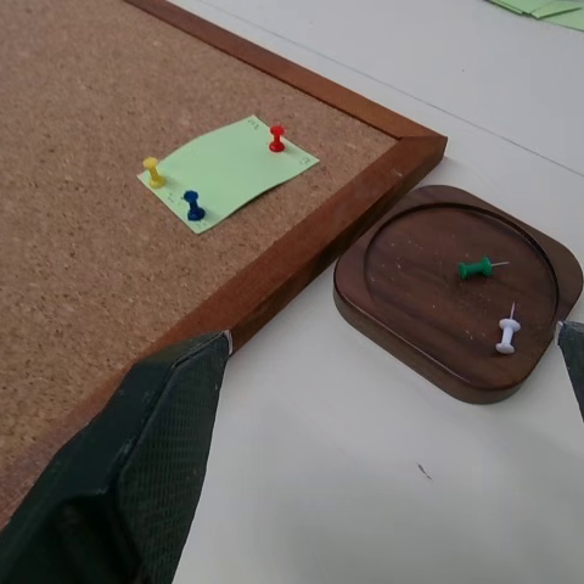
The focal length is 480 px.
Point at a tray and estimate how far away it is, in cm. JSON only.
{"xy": [459, 290], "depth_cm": 20.0}
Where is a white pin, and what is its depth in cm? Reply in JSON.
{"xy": [505, 332], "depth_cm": 18.4}
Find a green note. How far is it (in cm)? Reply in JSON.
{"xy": [226, 172], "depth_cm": 23.0}
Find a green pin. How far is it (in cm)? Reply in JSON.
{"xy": [473, 268], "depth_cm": 20.2}
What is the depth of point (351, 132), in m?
0.256
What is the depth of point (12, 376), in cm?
16.6
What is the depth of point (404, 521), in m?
0.155
